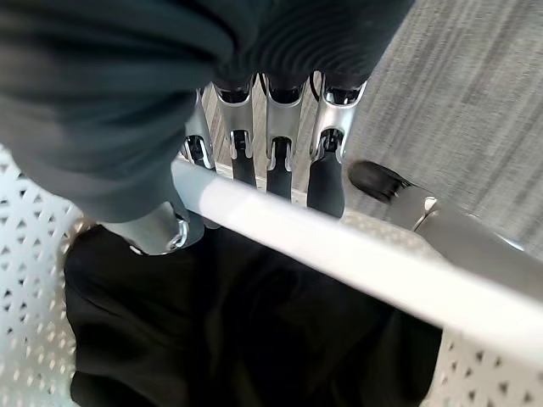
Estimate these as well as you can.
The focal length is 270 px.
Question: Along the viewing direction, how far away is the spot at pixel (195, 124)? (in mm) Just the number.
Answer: 110

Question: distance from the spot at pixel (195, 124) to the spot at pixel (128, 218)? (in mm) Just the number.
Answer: 56

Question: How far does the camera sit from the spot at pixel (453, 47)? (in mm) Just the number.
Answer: 519

